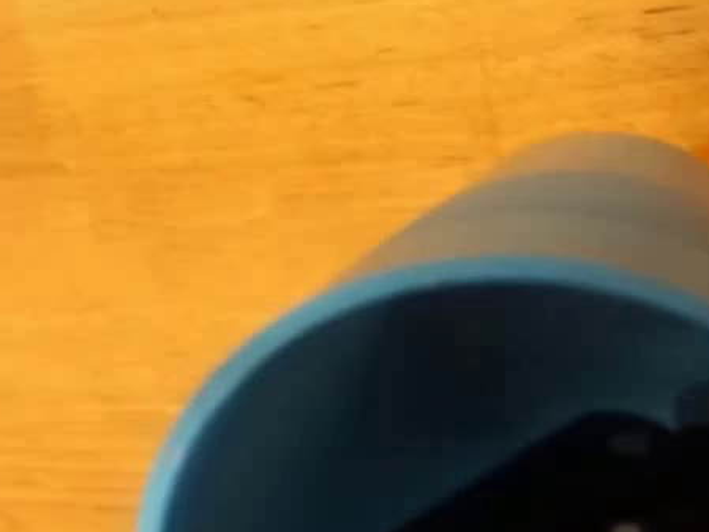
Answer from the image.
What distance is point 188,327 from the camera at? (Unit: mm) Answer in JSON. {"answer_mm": 392}
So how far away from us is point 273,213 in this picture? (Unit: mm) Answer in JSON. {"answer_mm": 363}
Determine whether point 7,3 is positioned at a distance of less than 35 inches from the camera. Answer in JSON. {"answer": true}
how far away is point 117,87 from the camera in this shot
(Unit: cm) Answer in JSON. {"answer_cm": 37}
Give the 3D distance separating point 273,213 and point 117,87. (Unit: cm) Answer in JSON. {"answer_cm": 6}
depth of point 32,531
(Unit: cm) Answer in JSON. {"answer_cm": 46}
